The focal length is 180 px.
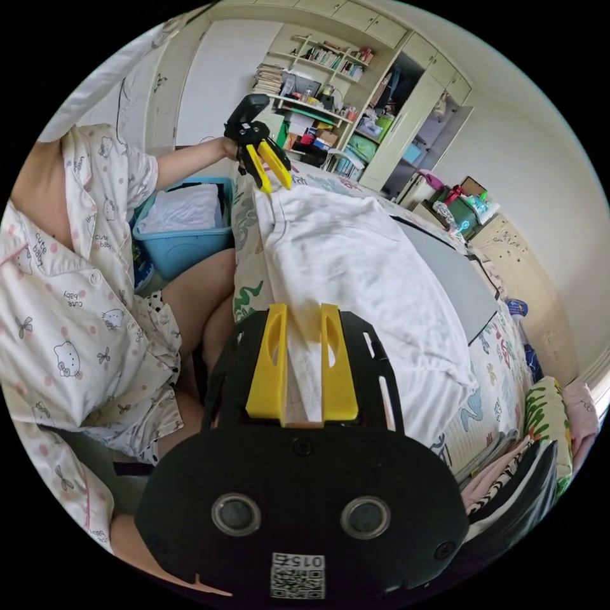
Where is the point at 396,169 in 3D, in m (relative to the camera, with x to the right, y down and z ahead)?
(2.653, -3.932, 3.741)

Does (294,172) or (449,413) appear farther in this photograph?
(294,172)

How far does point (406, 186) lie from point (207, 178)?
169.20 inches

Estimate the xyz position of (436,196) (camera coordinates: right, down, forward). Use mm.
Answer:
(3074, -2586, 2941)

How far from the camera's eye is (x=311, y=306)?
0.36m

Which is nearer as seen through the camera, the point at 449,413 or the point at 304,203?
the point at 449,413

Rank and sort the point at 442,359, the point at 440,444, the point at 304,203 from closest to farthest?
the point at 440,444 < the point at 442,359 < the point at 304,203

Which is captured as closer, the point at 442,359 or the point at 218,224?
the point at 442,359

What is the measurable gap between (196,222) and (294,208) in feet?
2.79

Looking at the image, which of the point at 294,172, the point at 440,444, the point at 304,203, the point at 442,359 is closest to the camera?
the point at 440,444

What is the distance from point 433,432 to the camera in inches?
12.68

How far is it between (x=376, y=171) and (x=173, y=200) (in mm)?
4714

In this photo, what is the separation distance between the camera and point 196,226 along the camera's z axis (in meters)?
0.99

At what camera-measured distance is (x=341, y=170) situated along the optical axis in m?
3.61

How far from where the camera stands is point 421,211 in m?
2.82

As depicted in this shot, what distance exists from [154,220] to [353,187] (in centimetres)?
142.5

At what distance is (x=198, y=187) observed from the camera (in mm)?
1224

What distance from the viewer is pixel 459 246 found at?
197.6 centimetres

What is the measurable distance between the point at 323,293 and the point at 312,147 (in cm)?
481.1

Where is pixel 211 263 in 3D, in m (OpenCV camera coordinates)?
(-0.465, -0.237, 0.836)

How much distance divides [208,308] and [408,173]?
19.636ft

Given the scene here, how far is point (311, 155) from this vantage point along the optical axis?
3408 millimetres

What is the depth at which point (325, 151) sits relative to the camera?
303.1 cm
